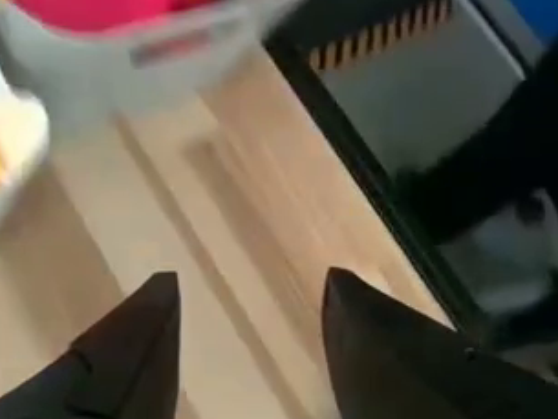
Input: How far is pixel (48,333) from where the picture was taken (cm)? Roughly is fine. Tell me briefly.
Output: About 22 cm from the camera.
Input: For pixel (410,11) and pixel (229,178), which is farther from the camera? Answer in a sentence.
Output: Pixel (410,11) is further away.
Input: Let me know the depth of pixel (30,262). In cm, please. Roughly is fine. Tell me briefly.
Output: Roughly 23 cm.
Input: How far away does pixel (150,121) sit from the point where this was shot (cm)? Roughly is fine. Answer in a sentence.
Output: It's roughly 28 cm from the lens.
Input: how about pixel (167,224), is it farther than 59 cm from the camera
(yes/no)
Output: no
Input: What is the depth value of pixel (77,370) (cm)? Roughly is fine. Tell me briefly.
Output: 7 cm.
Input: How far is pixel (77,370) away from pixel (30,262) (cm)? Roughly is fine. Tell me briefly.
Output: Looks like 18 cm.
